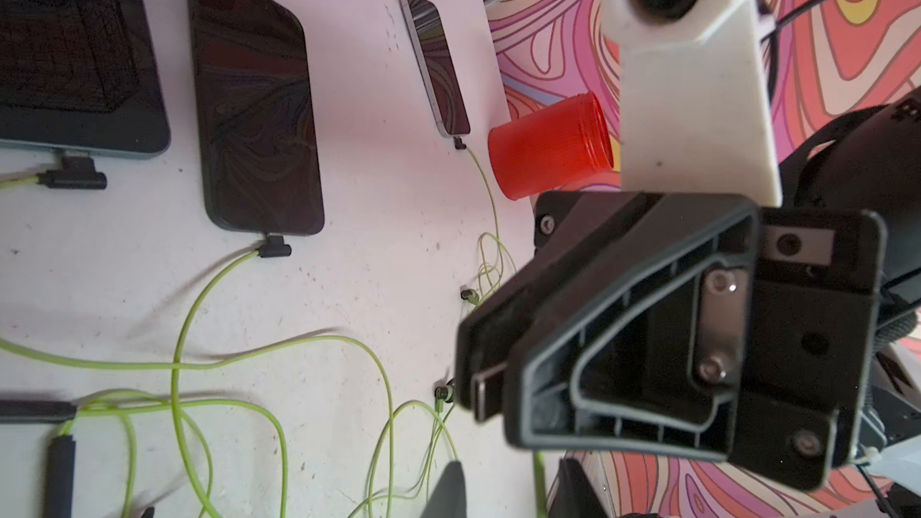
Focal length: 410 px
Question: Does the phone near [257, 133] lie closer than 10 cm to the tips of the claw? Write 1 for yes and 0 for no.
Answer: 0

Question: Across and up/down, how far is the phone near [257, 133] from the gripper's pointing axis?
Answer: 15.2 cm to the left, 3.6 cm up

